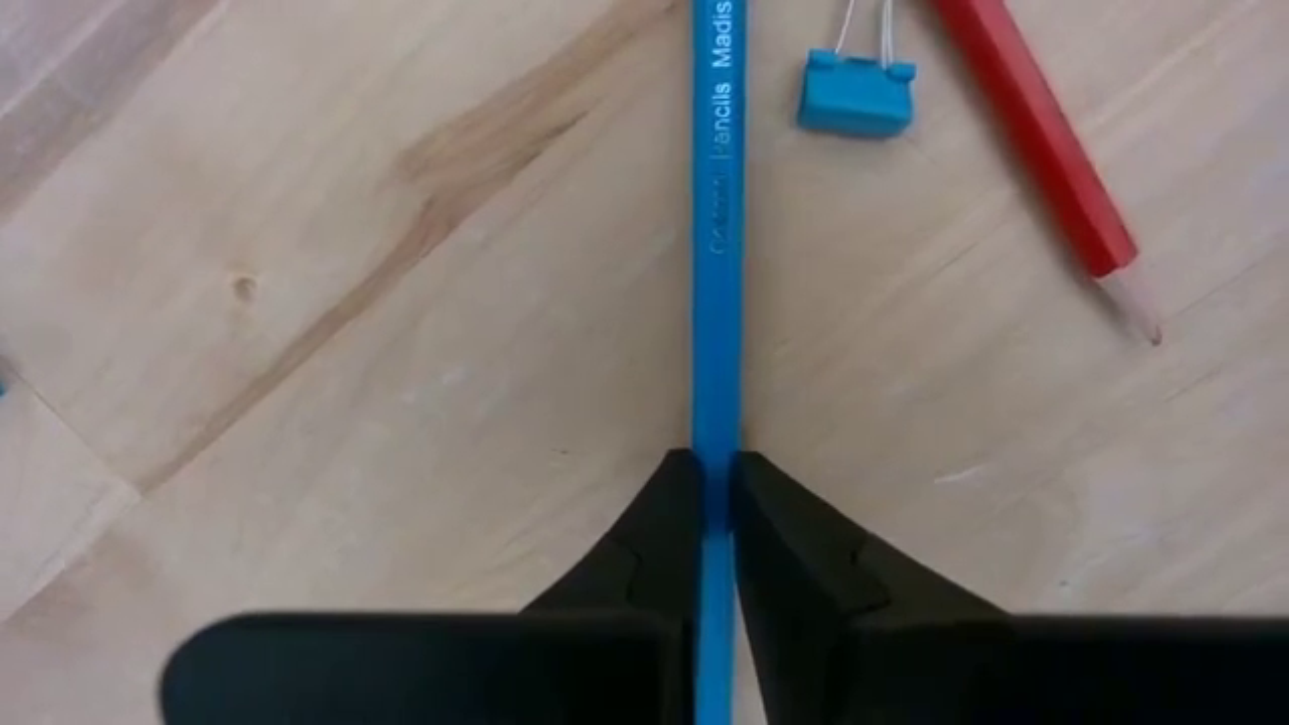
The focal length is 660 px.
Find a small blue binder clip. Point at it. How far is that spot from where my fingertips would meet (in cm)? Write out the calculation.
Where the fingertips would meet: pixel (711, 477), depth ≈ 10.9 cm
Small blue binder clip: pixel (856, 89), depth ≈ 9.3 cm
Forward = object depth - fingertip depth = 9.3 - 10.9 = -1.6 cm
Right of the fingertips ≈ 1.9 cm
Down from the fingertips ≈ -5.8 cm
Total distance = sqrt(forward^2 + right^2 + down^2) = sqrt((-1.6)^2 + 1.9^2 + (-5.8)^2) = 6.3 cm
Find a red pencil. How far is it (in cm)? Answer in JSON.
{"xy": [981, 29], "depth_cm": 9.1}
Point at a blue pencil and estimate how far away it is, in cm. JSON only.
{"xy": [728, 389], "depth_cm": 10.2}
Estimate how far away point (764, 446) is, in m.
0.11
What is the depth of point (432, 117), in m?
0.10
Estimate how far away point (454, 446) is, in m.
0.11
